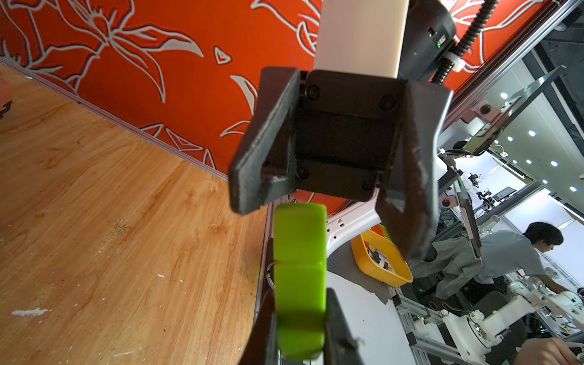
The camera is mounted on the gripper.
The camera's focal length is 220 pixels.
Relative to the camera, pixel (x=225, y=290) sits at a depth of 0.433 m.
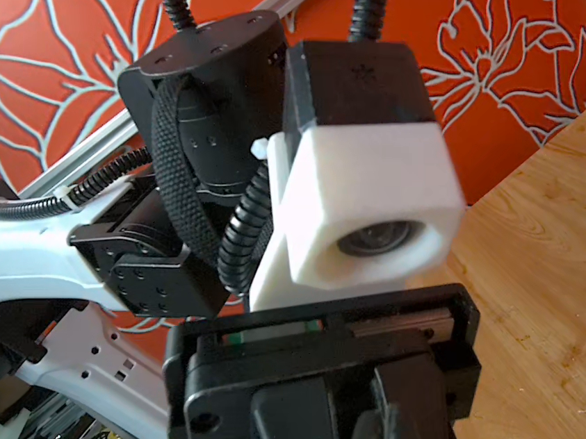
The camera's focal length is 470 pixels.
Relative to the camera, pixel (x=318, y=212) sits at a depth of 0.095 m.
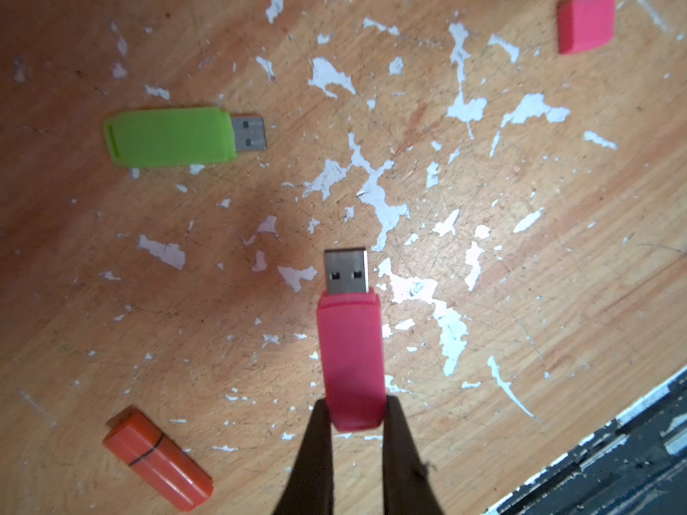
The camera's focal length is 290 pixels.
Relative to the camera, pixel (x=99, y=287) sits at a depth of 0.128 m.
